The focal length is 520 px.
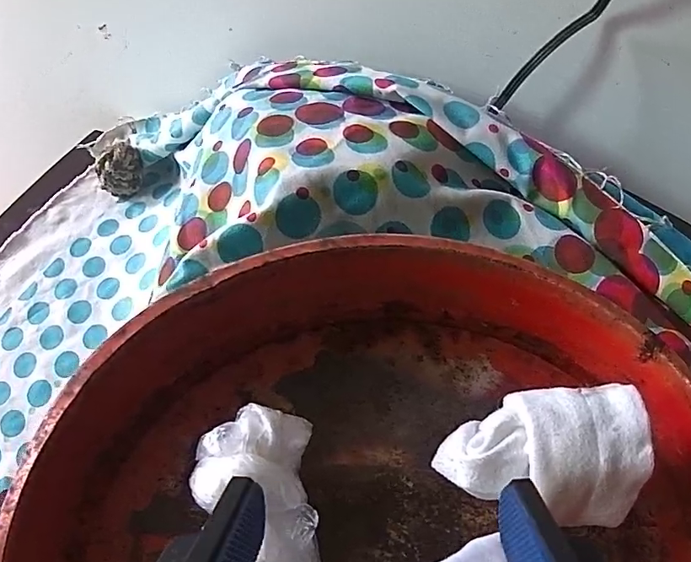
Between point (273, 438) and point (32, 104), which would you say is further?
point (32, 104)

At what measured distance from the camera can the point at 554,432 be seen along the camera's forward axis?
166 mm

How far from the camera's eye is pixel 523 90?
0.347 m

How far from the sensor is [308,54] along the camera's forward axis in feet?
1.323

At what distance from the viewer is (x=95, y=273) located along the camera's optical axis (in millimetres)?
435

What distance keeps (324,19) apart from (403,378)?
29.4 cm

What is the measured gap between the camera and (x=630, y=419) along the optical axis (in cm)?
16.4

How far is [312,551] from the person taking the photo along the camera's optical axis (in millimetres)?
157

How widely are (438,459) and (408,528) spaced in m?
0.031

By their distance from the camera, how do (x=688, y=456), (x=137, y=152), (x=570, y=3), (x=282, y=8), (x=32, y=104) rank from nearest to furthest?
(x=688, y=456)
(x=570, y=3)
(x=282, y=8)
(x=137, y=152)
(x=32, y=104)

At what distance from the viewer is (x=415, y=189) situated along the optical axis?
279 millimetres

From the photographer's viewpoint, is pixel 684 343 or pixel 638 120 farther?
pixel 638 120

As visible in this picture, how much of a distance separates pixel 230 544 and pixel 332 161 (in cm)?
22.3

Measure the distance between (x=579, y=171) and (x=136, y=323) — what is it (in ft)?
0.873

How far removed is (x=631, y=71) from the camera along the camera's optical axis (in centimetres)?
29.6

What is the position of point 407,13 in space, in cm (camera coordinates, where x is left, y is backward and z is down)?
(-4.2, -34.4, -19.9)

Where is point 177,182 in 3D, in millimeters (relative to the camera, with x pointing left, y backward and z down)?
(168, -496, -101)

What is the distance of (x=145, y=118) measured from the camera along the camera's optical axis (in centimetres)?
53.3

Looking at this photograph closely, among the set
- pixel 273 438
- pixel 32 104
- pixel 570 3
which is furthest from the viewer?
pixel 32 104

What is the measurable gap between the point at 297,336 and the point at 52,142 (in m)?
0.620

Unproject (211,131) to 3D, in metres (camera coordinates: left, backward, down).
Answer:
(0.094, -0.345, -0.106)

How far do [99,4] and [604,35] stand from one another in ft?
1.546

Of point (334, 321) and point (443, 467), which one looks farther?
point (334, 321)
